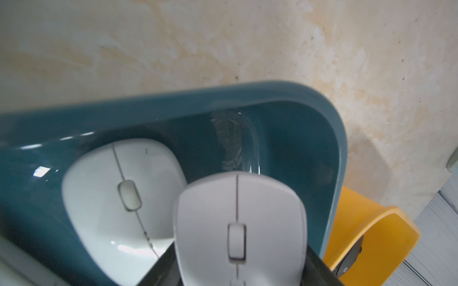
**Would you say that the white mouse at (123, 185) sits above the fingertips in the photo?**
Yes.

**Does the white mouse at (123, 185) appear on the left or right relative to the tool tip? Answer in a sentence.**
To line up with the white mouse at (123, 185), the gripper must shift left.

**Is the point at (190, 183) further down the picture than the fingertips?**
No.

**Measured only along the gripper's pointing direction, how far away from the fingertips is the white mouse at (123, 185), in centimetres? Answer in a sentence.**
To be level with the white mouse at (123, 185), the gripper must still advance 0.6 cm.

